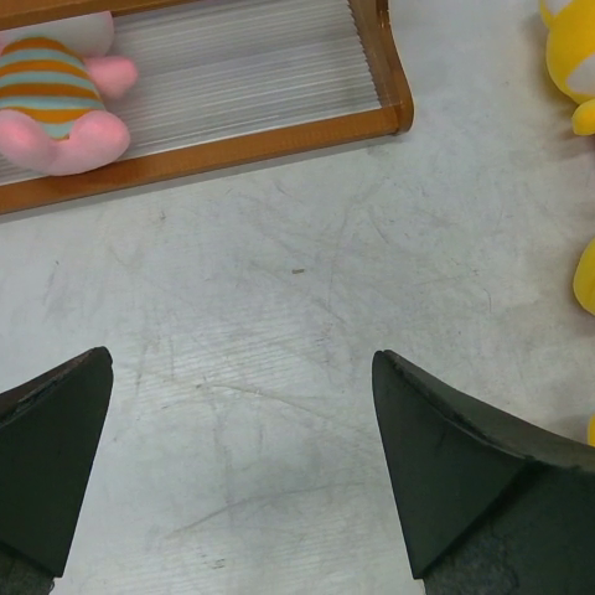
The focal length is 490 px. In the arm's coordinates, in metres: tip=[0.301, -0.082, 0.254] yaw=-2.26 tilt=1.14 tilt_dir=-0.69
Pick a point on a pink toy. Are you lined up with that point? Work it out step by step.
Pink toy: pixel (48, 71)
Going straight down, the gripper lands at: (256, 400)
Error right in the image ≈ -0.151 m
Error up in the image ≈ 0.224 m
Image right, in the arm's axes = (cos(yaw), sin(yaw)) = (cos(-2.26), sin(-2.26)) = (-0.636, -0.772)
Image up, in the arm's axes = (-sin(yaw), cos(yaw)) = (0.772, -0.636)
Move = error right · image right + error up · image up = -0.151 · (-0.636, -0.772) + 0.224 · (0.772, -0.636) = (0.269, -0.026) m
Target = tip + move = (0.301, -0.082) + (0.269, -0.026) = (0.570, -0.108) m
Length of the move = √(0.269² + (-0.026)²) = 0.270 m
Lined up (within 0.02 m)? 0.270 ≥ 0.02, so no
